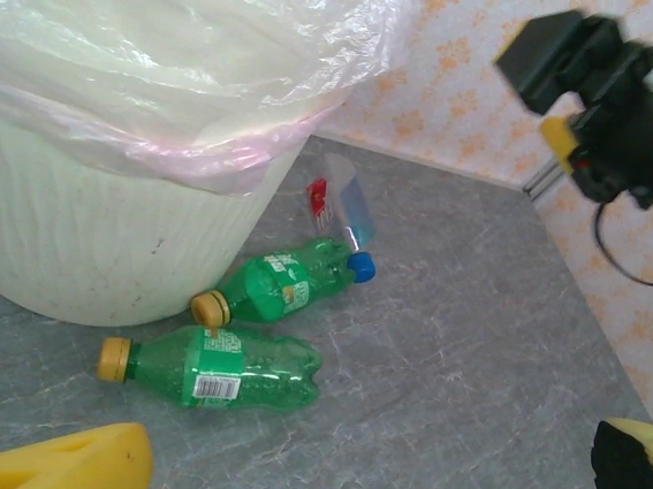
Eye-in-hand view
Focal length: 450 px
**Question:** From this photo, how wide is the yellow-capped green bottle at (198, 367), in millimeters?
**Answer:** About 56 millimeters, judging by the image.

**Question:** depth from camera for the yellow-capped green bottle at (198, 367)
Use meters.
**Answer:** Depth: 0.317 meters.

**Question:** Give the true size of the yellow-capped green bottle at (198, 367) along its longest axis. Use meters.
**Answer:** About 0.154 meters, I think.

